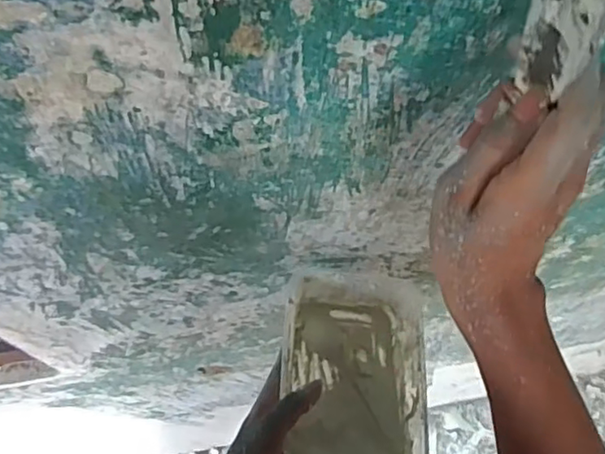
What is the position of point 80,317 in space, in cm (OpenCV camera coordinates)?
(-20.4, 8.4, 56.7)

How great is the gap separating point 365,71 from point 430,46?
1.40 inches

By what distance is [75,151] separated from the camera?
1.130 feet

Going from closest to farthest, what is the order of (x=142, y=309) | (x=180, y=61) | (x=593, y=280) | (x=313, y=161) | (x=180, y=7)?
(x=180, y=7) → (x=180, y=61) → (x=313, y=161) → (x=142, y=309) → (x=593, y=280)

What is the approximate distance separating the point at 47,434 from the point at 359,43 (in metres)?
1.439

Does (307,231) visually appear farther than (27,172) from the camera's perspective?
Yes

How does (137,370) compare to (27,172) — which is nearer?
(27,172)

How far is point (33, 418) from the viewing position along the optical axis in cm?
143.5

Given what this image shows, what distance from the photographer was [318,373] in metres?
0.538

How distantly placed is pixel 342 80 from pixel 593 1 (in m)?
0.138

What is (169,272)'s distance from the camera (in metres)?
0.510

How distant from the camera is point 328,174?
1.335 ft

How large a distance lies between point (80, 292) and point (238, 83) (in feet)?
0.945

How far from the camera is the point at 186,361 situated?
761 mm

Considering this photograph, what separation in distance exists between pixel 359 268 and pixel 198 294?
15.0cm

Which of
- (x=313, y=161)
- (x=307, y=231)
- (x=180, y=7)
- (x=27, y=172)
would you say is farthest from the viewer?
(x=307, y=231)

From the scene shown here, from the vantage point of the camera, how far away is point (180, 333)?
66.2 cm

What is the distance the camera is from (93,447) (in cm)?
149.9

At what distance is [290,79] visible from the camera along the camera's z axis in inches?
12.43

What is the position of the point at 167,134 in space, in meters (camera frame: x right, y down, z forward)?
(-0.075, -0.051, 0.342)

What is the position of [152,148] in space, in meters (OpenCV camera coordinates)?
(-0.086, -0.045, 0.352)

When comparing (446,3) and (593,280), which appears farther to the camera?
(593,280)

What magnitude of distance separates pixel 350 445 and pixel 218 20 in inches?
14.67
